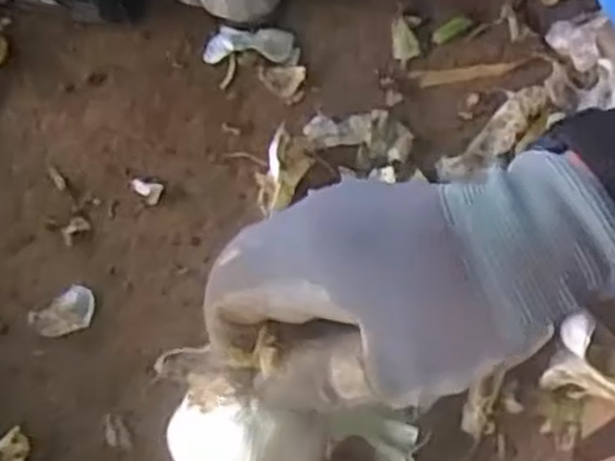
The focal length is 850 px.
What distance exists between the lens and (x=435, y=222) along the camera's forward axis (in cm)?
26.8

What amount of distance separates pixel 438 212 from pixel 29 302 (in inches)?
17.67

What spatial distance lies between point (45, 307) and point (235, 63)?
25.2cm

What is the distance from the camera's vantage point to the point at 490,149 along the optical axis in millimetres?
672

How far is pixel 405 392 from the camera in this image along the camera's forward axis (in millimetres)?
269

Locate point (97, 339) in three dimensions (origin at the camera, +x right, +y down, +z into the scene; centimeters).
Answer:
(-15.3, 8.0, 62.3)

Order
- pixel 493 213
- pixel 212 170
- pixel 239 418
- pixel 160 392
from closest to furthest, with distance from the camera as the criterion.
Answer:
1. pixel 493 213
2. pixel 239 418
3. pixel 160 392
4. pixel 212 170

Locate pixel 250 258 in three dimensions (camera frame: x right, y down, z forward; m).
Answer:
(-0.019, 0.009, 0.285)

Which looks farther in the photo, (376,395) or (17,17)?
(17,17)

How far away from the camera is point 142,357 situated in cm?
61.7

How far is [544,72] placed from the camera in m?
0.69

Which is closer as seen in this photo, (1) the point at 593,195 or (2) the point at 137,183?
(1) the point at 593,195

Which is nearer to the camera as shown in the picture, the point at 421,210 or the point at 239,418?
the point at 421,210

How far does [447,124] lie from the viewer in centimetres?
68.1

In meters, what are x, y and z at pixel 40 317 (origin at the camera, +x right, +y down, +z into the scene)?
(-0.198, 0.064, 0.633)

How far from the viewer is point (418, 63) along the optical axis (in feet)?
2.32

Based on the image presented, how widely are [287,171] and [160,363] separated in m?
0.17

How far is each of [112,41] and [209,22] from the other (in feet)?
0.28

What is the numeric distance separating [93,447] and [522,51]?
17.90 inches

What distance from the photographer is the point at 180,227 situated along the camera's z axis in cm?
65.6

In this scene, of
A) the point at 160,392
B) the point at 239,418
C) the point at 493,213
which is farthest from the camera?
the point at 160,392

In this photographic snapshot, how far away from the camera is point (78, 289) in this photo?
63.8 centimetres

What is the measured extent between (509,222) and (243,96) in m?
0.47
